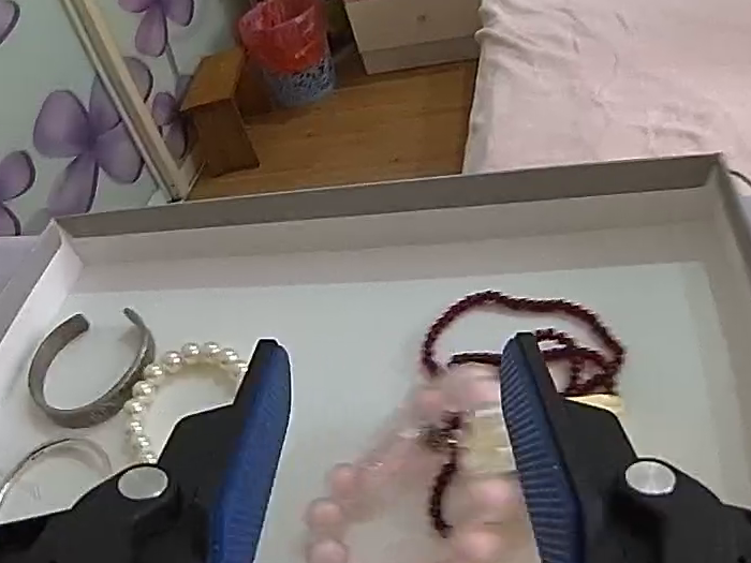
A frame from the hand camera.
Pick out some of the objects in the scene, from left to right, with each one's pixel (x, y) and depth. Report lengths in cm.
white pearl bracelet: [209, 354]; 25.7 cm
dark red bead necklace: [591, 369]; 21.3 cm

